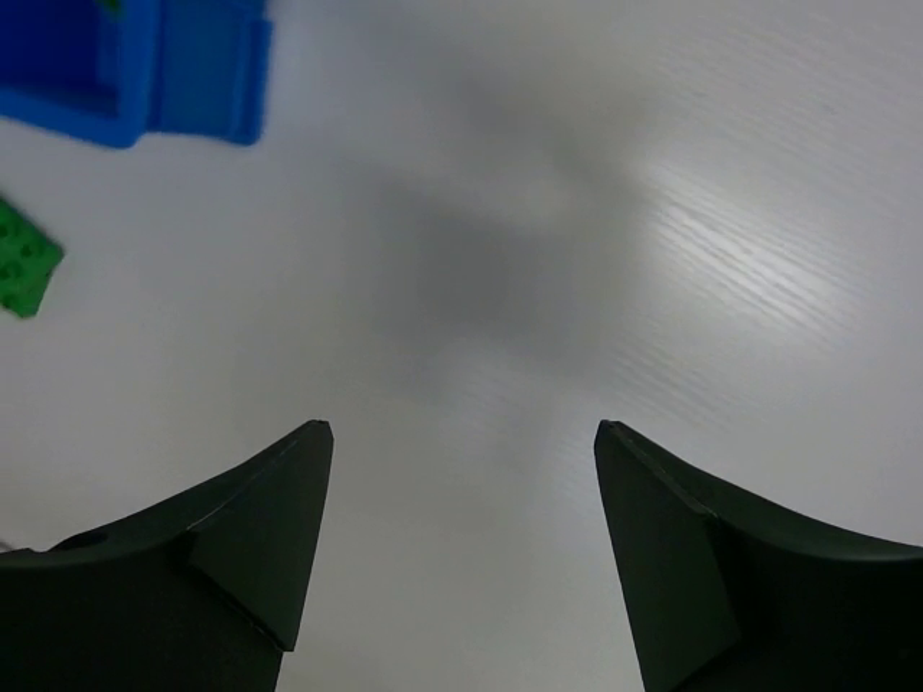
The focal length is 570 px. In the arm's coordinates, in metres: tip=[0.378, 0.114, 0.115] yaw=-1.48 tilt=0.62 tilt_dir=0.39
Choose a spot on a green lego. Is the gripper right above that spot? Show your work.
Green lego: at (31, 258)
Where the gripper would land: (520, 328)
Gap right in the image ≈ -0.261 m
Gap up in the image ≈ 0.031 m
Image right, in the arm's axes = (cos(yaw), sin(yaw)) = (cos(-1.48), sin(-1.48)) = (0.091, -0.996)
Image up, in the arm's axes = (-sin(yaw), cos(yaw)) = (0.996, 0.091)
Move = gap right × image right + gap up × image up = -0.261 × (0.091, -0.996) + 0.031 × (0.996, 0.091) = (0.007, 0.263) m
New position = tip + move = (0.378, 0.114) + (0.007, 0.263) = (0.385, 0.377) m
Distance to move = √(0.007² + 0.263²) = 0.263 m
Lined up (within 0.02 m)? 0.263 ≥ 0.02, so no
